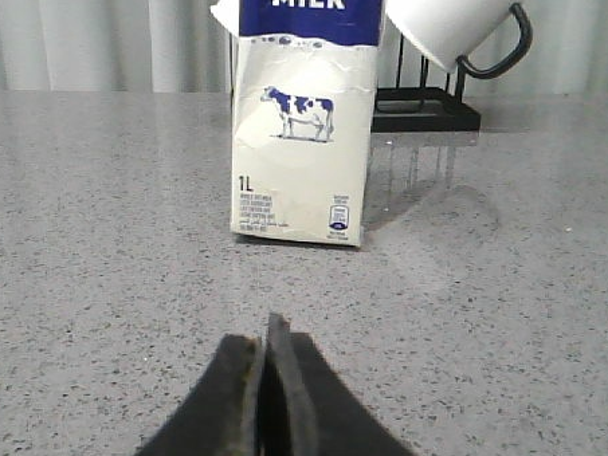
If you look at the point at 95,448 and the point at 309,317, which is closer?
the point at 95,448

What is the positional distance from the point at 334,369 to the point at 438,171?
273mm

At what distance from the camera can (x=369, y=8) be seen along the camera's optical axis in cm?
31.6

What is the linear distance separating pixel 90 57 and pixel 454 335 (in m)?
0.590

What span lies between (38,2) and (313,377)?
72.8 centimetres

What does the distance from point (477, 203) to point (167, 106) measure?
373mm

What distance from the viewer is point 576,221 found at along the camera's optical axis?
1.362 feet

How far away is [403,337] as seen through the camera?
0.288 meters

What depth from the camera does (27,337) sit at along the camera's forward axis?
0.278 metres

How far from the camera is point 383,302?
316 millimetres

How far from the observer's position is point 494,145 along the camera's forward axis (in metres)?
0.571

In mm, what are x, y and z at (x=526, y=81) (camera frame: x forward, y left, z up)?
(787, -258, 171)

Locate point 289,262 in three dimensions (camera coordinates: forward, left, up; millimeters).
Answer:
(352, 8, -18)

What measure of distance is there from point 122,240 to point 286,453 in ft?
0.998

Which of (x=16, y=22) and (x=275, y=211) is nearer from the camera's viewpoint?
(x=275, y=211)

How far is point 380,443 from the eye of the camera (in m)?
0.081

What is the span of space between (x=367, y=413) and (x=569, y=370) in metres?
0.206

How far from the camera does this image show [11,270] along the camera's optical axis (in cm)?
33.7

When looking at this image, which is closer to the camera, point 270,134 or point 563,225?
point 270,134

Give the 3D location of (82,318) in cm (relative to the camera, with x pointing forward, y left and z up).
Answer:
(29.4, 10.0, -4.1)

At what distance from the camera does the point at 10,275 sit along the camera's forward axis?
33.0 centimetres

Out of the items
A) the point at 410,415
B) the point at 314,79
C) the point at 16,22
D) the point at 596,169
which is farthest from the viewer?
the point at 16,22

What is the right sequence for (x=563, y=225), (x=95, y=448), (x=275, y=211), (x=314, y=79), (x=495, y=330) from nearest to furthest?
(x=95, y=448) → (x=495, y=330) → (x=314, y=79) → (x=275, y=211) → (x=563, y=225)
